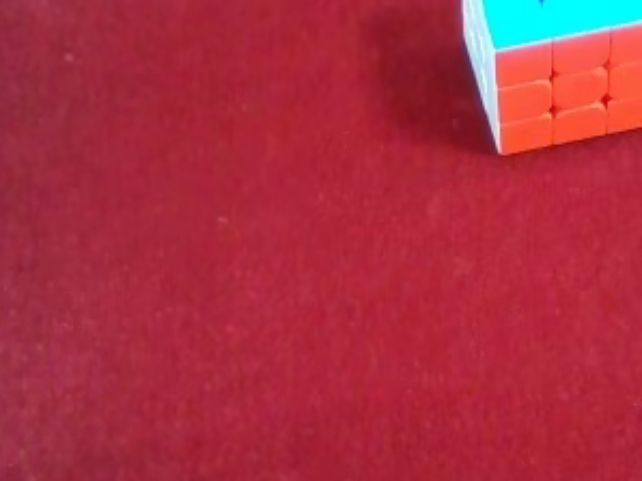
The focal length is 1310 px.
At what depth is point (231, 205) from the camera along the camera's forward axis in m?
0.443

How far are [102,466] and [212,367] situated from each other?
0.043m

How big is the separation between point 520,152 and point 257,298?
0.101 metres

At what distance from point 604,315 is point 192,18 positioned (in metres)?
0.193

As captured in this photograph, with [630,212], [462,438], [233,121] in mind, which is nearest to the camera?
[462,438]

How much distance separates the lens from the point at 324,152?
1.478 ft

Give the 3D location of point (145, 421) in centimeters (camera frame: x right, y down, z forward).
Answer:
(-5.2, 5.4, 40.4)

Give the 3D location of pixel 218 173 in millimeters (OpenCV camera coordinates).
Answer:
(-34, -23, 451)

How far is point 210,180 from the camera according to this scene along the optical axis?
450 mm

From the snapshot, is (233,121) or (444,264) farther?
(233,121)

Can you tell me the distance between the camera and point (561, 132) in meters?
0.434

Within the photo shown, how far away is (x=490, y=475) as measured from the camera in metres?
0.379

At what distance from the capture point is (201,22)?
490 mm

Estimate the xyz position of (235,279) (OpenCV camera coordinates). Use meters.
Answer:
(-0.027, 0.012, 0.427)

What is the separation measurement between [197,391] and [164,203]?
0.072 metres

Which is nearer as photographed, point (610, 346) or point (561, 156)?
point (610, 346)

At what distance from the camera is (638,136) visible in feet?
1.435

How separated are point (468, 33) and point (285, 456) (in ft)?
0.530

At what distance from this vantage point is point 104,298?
1.409 feet

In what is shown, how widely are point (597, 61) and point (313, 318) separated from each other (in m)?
0.120

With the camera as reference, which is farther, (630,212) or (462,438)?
(630,212)

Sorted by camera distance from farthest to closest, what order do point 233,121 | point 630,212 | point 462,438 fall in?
1. point 233,121
2. point 630,212
3. point 462,438

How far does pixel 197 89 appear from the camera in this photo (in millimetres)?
472
